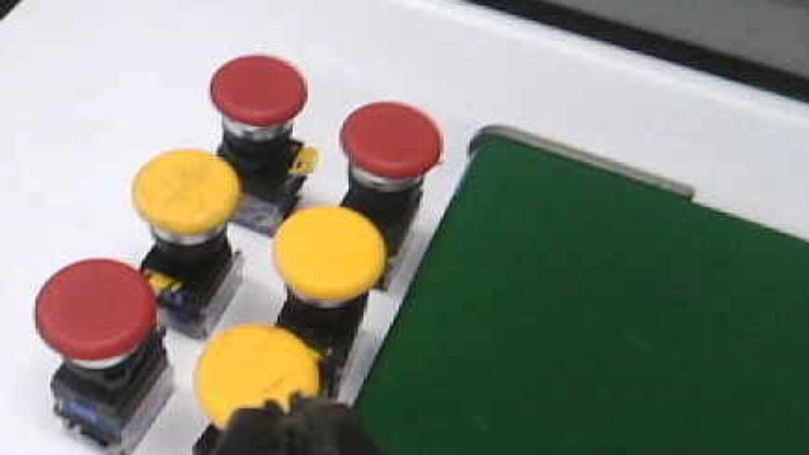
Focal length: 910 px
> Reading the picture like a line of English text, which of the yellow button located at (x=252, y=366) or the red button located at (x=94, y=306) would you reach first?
the red button
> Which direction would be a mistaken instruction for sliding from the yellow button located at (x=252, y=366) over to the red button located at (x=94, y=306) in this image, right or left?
right
